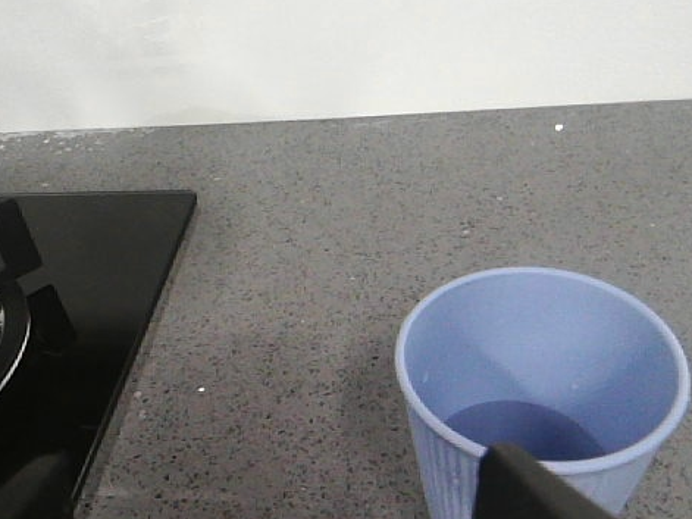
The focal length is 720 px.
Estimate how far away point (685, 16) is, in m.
0.447
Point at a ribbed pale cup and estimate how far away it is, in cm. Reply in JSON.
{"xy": [542, 410], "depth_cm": 27.2}
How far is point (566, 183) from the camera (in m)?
0.443
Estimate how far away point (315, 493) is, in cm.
31.1
